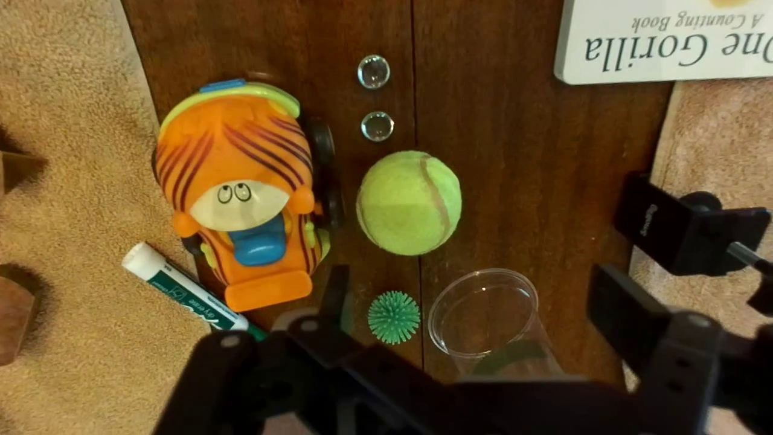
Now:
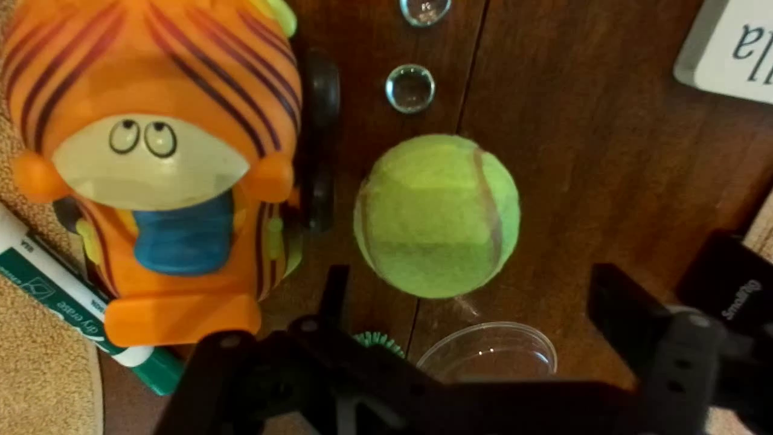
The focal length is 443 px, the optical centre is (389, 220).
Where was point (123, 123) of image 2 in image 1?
[223, 187]
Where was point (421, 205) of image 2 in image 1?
[392, 199]
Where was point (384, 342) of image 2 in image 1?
[401, 297]
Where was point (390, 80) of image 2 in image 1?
[363, 124]
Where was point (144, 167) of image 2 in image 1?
[236, 208]
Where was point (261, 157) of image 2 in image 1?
[294, 190]
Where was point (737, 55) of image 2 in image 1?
[588, 58]
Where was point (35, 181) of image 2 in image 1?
[182, 226]
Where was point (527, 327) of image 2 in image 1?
[506, 270]
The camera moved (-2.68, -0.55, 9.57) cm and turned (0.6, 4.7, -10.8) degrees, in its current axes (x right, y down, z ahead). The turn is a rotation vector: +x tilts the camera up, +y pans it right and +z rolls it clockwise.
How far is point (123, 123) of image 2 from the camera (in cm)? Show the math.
Match in image 1: (223, 187)
Lens distortion: small
Corrected for the turn = (223, 187) rotated by (-0.6, -4.7, 10.8) degrees = (190, 156)
Disparity in x = 190 - 123 = 67 px
Pixels from centre = 190 - 389 = -199 px
Depth = (focal length × move right - pixels from centre × move ahead) / disparity = (443 × (-2.68) - (-199) × 9.57) / 67 = (-1187.24 - (-1904.43)) / 67 = 717.19 / 67 = 10.7 cm
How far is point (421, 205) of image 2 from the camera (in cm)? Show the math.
Match in image 1: (392, 199)
Lens distortion: small
Corrected for the turn = (392, 199) rotated by (-0.6, -4.7, 10.8) degrees = (359, 201)
Disparity in x = 359 - 421 = -62 px
Pixels from centre = 359 - 389 = -30 px
Depth = (focal length × move right - pixels from centre × move ahead) / disparity = (443 × (-2.68) - (-30) × 9.57) / (-62) = (-1187.24 - (-287.1)) / (-62) = -900.14 / (-62) = 14.5 cm
